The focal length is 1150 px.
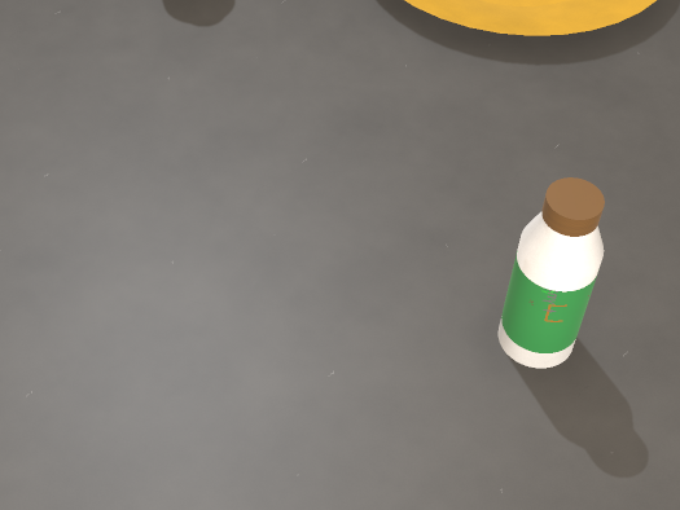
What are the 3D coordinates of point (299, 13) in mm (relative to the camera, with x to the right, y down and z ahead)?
(-31, -186, 882)

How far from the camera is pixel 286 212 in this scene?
29.48 inches

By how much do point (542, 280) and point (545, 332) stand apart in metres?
0.043

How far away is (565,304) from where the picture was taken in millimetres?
631

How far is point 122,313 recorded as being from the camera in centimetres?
69.1

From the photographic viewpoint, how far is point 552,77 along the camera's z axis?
0.844 metres

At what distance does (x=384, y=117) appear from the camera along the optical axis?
811 millimetres

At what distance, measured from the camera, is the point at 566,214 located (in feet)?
1.939

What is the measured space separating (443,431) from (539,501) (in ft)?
0.211

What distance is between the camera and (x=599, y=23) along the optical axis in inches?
33.60

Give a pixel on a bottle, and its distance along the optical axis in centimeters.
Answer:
(553,275), 61.3 centimeters

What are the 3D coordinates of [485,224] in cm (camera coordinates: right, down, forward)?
(9.4, -2.0, 74.9)

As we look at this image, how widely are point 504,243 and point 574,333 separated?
9.7 centimetres

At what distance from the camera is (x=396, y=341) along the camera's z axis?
27.01 inches
